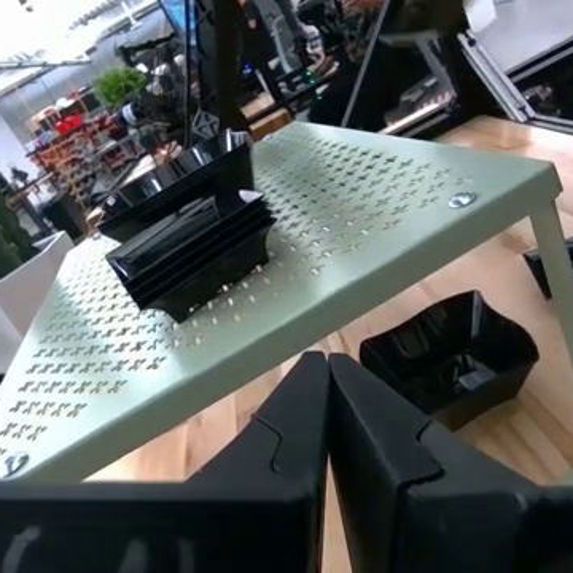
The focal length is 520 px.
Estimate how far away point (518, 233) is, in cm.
45.0
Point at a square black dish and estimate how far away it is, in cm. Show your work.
Pixel: (454, 358)
Opposite edges: (423, 310), (481, 411)
Size in pixels = √((481 - 423)² + (411 - 310)²) = 116 px
Real size ≈ 7.5 cm
Distance = focal length · real size / size in pixels = 520 · 7.5 / 116 = 33.6 cm
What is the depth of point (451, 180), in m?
0.20
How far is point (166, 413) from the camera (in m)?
0.17
